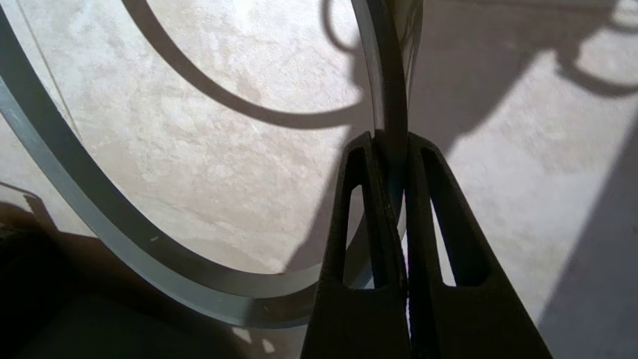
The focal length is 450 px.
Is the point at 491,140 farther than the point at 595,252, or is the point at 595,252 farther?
the point at 595,252

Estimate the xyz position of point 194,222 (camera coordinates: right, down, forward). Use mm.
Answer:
(-136, 48, 511)

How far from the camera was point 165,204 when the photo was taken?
50.1 centimetres

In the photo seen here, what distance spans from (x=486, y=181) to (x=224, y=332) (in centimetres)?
44.1

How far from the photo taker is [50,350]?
1.625ft

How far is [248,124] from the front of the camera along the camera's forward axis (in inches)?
15.83

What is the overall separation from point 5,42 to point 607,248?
0.472 meters

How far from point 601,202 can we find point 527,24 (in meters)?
0.179

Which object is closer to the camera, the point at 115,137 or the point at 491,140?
the point at 491,140

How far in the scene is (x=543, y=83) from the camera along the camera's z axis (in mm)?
310

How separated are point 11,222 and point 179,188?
0.903 ft

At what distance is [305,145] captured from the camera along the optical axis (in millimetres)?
402

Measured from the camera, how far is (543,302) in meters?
0.462

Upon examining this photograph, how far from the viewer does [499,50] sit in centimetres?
30.3

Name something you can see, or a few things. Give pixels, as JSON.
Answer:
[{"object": "ring band", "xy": [15, 101]}]

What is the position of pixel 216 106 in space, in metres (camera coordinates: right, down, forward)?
(-0.088, -0.064, 0.398)

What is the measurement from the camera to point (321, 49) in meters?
0.337
